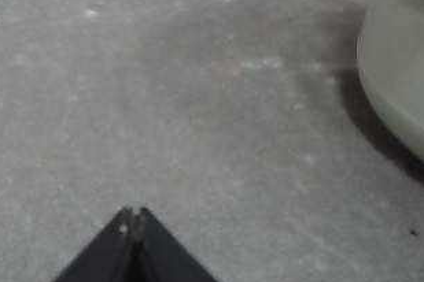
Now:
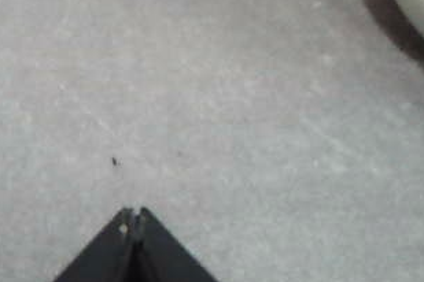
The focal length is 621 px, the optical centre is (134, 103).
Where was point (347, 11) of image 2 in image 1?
[327, 113]
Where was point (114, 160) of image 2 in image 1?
hidden
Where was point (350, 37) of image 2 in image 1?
[330, 138]
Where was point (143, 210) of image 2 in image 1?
on the gripper
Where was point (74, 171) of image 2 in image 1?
hidden
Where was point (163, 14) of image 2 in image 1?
[156, 116]
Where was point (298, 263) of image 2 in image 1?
out of view
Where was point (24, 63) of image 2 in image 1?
[25, 165]
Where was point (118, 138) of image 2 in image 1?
hidden
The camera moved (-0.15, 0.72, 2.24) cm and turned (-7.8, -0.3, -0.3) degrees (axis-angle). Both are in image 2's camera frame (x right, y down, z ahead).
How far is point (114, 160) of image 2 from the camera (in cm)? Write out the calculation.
Match in image 1: hidden, so can't triangulate
Depth ≈ 26.1 cm
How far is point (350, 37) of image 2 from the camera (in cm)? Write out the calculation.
Match in image 1: (330, 138)
Lens distortion: small
With the camera's turn undone = (330, 138) rotated by (7.8, 0.3, 0.3) degrees = (334, 54)
Shift in y = 54 - 37 = 17 px
Pixels from centre = 54 - 103 = -49 px
Depth = (focal length * move down - pixels from centre * move ahead) / shift = (621 * 0.72 - (-49) * 2.24) / 17 = (447.12 - (-109.76)) / 17 = 556.88 / 17 = 32.8 cm
